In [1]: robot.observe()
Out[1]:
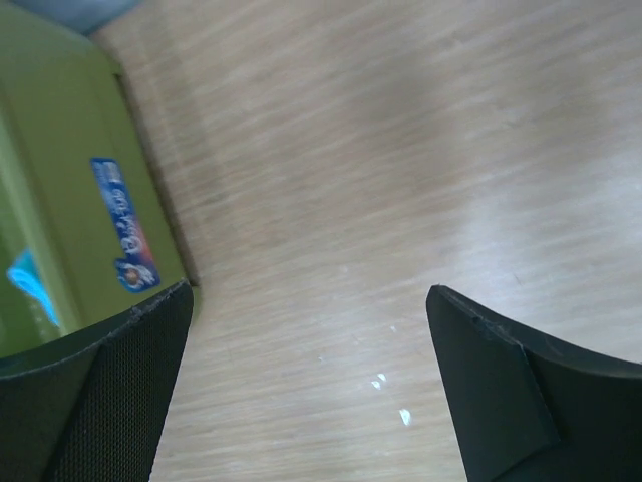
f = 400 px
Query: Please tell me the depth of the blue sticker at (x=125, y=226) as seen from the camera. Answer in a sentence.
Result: That's 32.4 cm.
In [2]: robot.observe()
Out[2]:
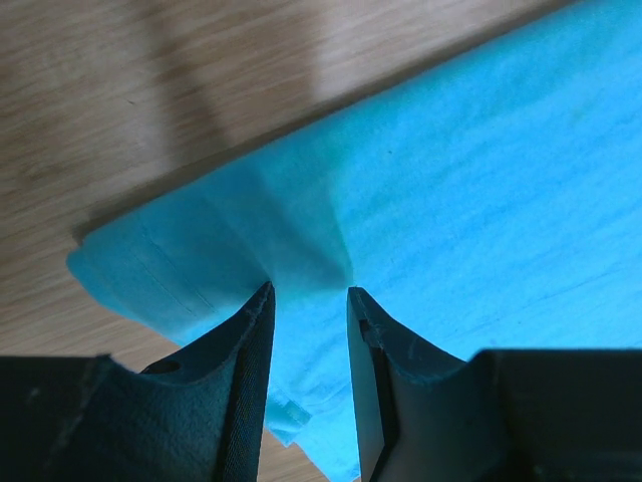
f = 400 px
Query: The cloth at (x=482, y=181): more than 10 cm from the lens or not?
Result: yes
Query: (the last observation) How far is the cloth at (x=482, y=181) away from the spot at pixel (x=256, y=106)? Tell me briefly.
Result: Looks like 8.1 cm.
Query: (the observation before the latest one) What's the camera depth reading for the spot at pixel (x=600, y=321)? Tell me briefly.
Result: Around 32.1 cm.
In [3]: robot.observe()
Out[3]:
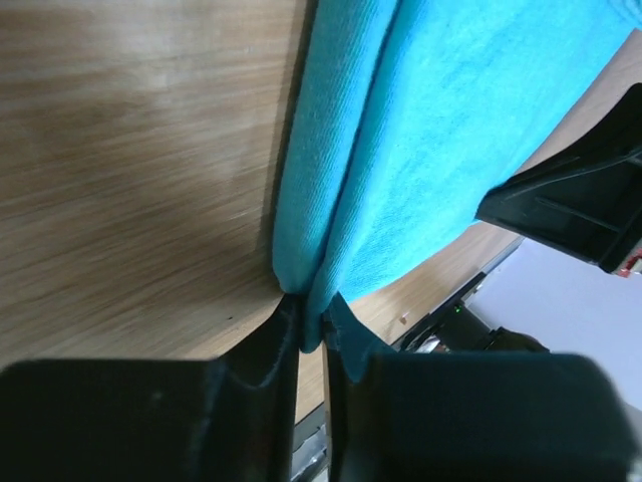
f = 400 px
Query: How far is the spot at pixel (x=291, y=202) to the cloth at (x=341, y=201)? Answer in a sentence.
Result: The distance is about 1.5 cm.
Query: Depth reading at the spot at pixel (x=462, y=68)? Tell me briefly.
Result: 11.5 cm.
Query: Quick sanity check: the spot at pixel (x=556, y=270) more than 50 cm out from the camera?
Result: yes
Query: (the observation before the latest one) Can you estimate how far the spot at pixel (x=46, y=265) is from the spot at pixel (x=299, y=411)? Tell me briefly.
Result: Close to 14.1 cm.
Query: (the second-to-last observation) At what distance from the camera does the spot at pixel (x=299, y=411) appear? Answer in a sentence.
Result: The camera is 21.0 cm from the spot at pixel (x=299, y=411).
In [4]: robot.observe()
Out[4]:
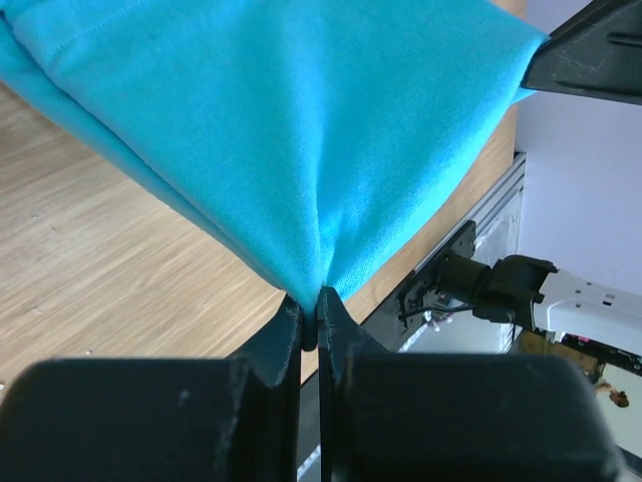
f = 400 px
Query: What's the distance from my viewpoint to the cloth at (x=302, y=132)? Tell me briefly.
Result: Close to 15.9 cm.
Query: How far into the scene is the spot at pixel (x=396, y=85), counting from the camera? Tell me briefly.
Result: 17.3 cm or so.
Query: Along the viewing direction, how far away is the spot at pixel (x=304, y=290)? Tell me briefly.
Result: 12.8 cm or so.
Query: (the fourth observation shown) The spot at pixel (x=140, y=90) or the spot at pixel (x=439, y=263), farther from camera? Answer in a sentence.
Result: It would be the spot at pixel (x=439, y=263).
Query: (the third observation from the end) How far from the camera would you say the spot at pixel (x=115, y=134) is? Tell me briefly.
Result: Roughly 10.2 cm.
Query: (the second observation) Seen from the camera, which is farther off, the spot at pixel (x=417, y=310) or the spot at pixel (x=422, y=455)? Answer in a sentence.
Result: That's the spot at pixel (x=417, y=310).
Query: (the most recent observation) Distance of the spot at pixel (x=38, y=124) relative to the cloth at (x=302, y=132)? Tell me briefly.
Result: 14.1 cm or so.
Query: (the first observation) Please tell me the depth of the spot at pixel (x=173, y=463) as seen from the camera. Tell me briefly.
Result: Roughly 47.5 cm.
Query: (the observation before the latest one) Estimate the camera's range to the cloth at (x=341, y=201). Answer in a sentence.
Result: That's 10.7 cm.
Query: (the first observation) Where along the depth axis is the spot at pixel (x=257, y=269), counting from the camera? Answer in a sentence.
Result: It's 40.3 cm away.
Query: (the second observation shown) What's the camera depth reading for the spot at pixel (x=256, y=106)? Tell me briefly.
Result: Around 10.5 cm.
